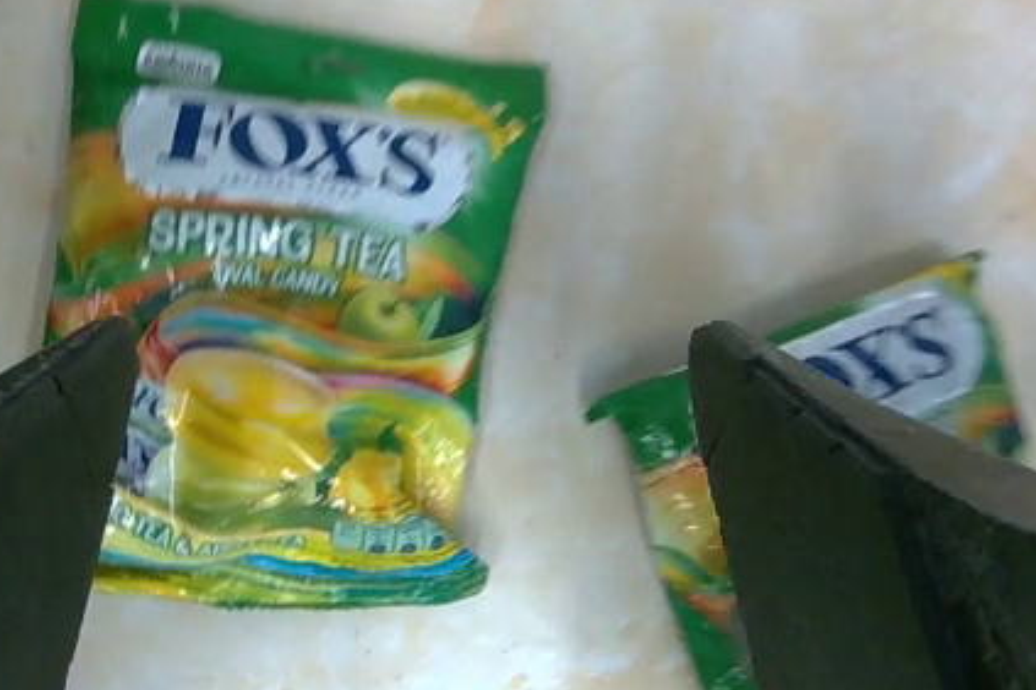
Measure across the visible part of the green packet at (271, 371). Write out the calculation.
Actual size ≈ 16.3 cm
Opposite edges: (242, 604), (314, 33)
Apparent size = √((314 − 242)² + (604 − 33)²) = 576 px
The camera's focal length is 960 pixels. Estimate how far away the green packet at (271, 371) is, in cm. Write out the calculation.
Distance from the camera = focal length × actual size / apparent size = 960 × 16.3 / 576 = 27.2 cm
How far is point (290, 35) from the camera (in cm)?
28.4
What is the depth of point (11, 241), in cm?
27.6
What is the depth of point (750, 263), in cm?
30.5
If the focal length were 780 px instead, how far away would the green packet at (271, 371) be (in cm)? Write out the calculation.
Distance from the camera = focal length × actual size / apparent size = 780 × 16.3 / 576 = 22.1 cm
